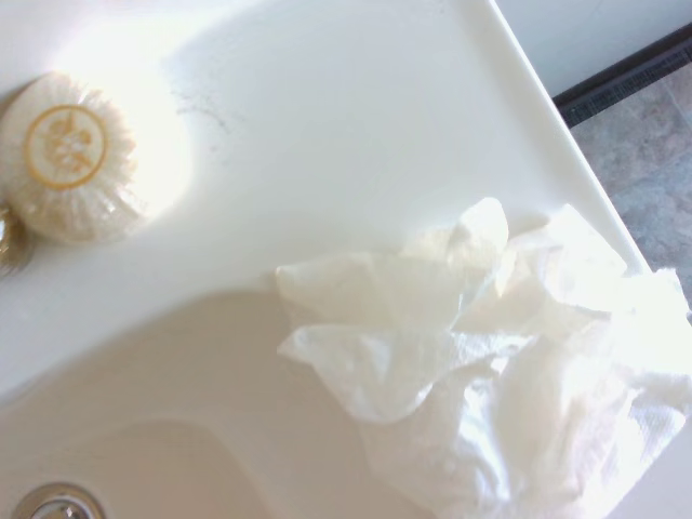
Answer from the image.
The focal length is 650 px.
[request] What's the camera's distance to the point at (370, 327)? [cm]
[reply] About 25.4 centimeters.
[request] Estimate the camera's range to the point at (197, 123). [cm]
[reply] About 27.4 centimeters.
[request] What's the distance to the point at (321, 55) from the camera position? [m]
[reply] About 0.279 meters.
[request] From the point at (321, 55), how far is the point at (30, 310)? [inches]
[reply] About 6.3 inches.
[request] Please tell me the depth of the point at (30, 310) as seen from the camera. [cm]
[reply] About 26.3 centimeters.
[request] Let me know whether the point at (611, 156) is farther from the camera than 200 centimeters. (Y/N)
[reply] N.
